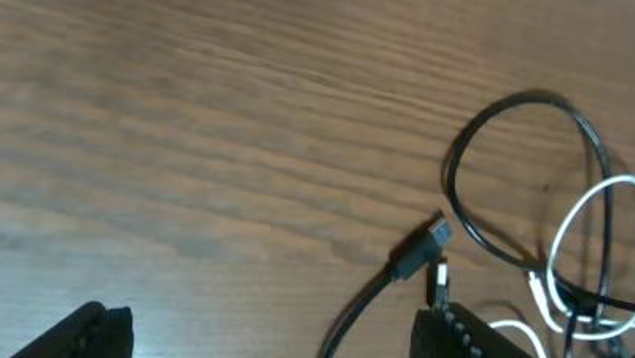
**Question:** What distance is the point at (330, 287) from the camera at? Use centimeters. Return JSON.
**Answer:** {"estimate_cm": 27.9}

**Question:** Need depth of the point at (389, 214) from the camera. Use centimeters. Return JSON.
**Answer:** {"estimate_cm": 28.9}

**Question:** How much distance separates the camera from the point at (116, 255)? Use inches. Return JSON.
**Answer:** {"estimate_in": 9.0}

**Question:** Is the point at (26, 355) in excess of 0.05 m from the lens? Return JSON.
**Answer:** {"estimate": true}

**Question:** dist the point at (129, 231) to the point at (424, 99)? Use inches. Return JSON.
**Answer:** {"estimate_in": 6.7}

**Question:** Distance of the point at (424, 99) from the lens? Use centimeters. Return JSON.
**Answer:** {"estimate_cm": 28.9}

